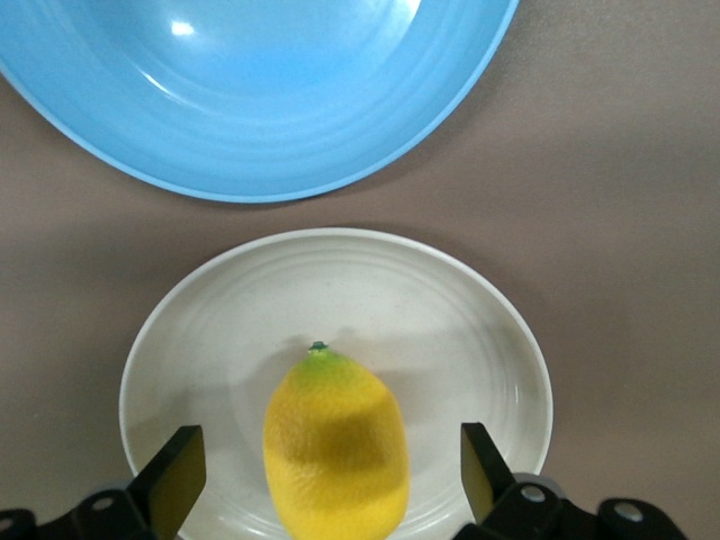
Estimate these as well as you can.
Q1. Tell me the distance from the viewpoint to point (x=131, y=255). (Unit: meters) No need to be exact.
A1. 0.18 meters

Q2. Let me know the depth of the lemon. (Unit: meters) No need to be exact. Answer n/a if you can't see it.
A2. 0.16 meters

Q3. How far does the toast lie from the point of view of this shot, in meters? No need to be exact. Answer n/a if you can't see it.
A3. n/a

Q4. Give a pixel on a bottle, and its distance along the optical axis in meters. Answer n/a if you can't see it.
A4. n/a

